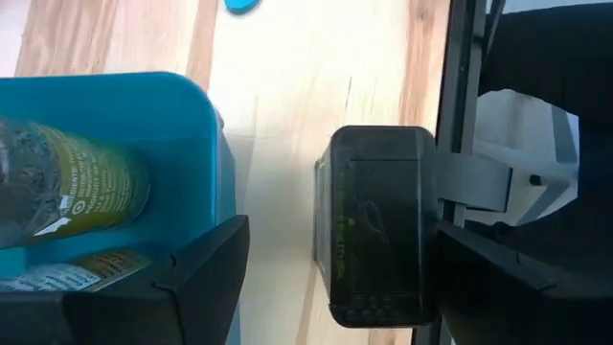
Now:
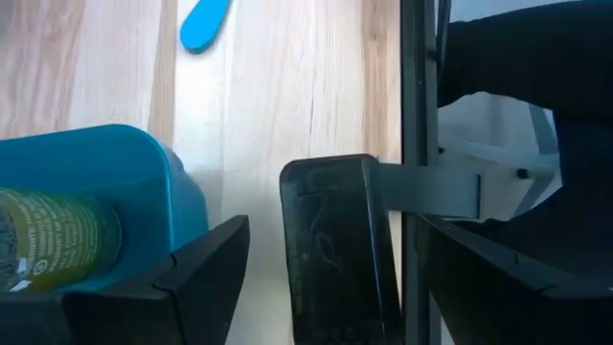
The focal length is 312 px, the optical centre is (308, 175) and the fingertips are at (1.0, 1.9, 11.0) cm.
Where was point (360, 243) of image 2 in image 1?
[406, 216]
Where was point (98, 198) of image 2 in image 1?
[129, 150]
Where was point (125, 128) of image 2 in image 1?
[176, 78]
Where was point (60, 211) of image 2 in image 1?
[99, 156]
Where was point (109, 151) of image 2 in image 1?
[151, 102]
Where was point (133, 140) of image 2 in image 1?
[182, 91]
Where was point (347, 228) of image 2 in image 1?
[394, 199]
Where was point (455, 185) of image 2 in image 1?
[487, 176]
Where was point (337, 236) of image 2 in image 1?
[384, 206]
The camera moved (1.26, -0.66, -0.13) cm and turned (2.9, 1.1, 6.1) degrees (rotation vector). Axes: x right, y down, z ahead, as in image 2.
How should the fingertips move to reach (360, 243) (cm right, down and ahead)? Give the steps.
In image 1: (406, 216)
Lens distortion: small
With the camera's turn undone = (406, 216) rotated by (-2.9, -1.1, -6.1) degrees = (405, 221)
Shift in x = 405 - 360 = 45 px
Pixels from centre = 405 - 308 = 97 px
Depth = (focal length * move right - pixels from centre * move ahead) / shift = (312 * 1.26 - 97 * (-0.13)) / 45 = (393.12 - (-12.61)) / 45 = 405.73 / 45 = 9.0 cm
Right of the camera = (x - centre x) * depth / focal length = (360 - 308) * 9.0 / 312 = 1.5 cm
Down from the camera = (y - centre y) * depth / focal length = (243 - 175) * 9.0 / 312 = 2.0 cm
From the fingertips = (right, down, depth) - fingertips = (1.5, 2.0, 9.0) - (1.0, 1.9, 11.0) = (0.5, 0.1, -2.0) cm
Would the fingertips close on that exact spot? yes
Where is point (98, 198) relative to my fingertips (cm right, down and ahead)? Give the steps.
In image 1: (129, 150)
Lens distortion: small, but there's too little parallax to triangulate reliably
Estimated depth ~ 15.5 cm
Right of the camera ~ -10.6 cm
Down from the camera ~ 1.2 cm
From the fingertips = (right, down, depth) - fingertips = (-10.6, 1.2, 15.5) - (1.0, 1.9, 11.0) = (-11.6, -0.7, 4.5) cm
Would the fingertips close on that exact spot? no
